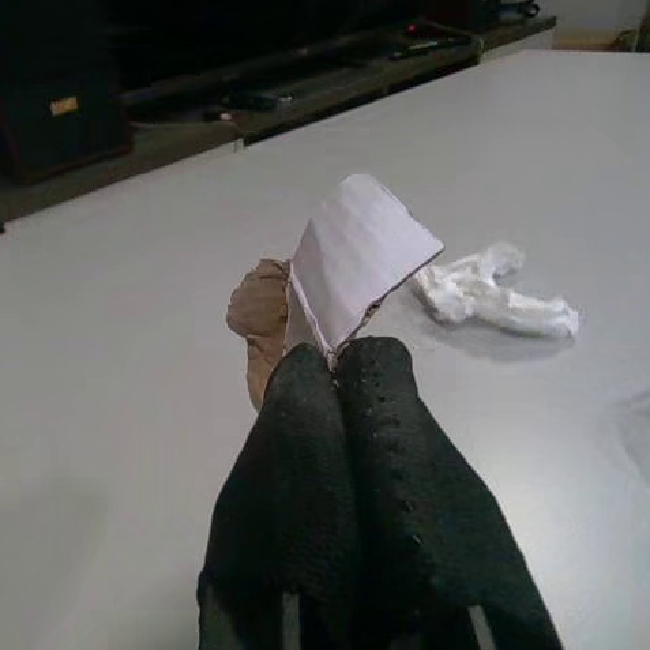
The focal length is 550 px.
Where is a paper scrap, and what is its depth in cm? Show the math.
Pixel: (353, 258)
Opposite edges: (286, 321), (403, 204)
Size in pixels = √((403 − 286)² + (321 − 204)²) = 165 px
Physical size ≈ 3.6 cm
Depth = focal length × physical size ÷ size in pixels = 550 × 3.6 ÷ 165 = 12.0 cm
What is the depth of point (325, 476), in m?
0.06
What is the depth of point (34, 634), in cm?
20.1
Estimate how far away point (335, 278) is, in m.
0.11
